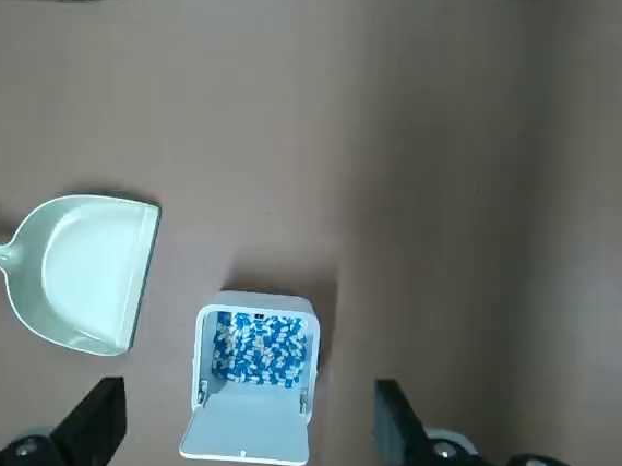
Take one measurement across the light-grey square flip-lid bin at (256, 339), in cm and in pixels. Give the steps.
True span ≈ 14.8 cm
Opposite edges: (193, 372), (315, 384)
Span in the image = √((315 − 193)² + (384 − 372)²) = 123 px
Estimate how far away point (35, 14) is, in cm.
59.6
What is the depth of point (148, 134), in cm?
60.9
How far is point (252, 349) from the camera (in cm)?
62.5
